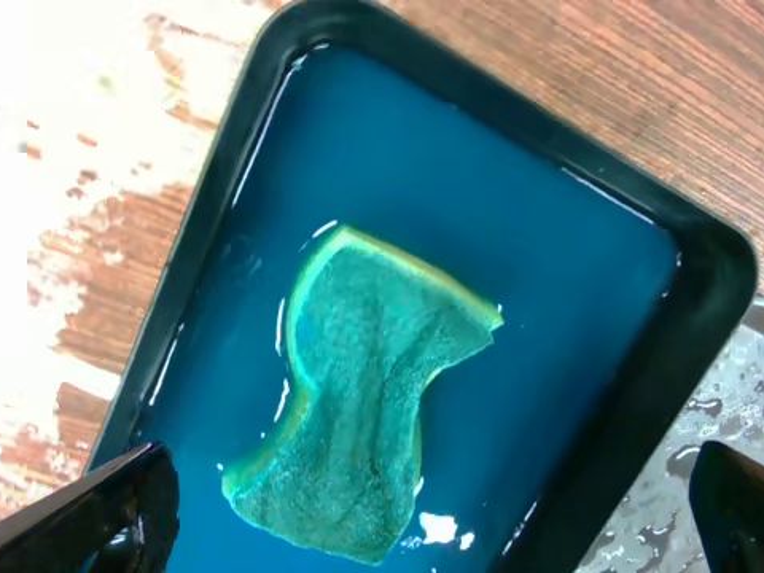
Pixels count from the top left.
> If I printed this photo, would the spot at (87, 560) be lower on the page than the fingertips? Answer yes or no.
yes
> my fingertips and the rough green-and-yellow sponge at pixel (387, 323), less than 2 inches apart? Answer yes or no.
no
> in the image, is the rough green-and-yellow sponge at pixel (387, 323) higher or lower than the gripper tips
higher
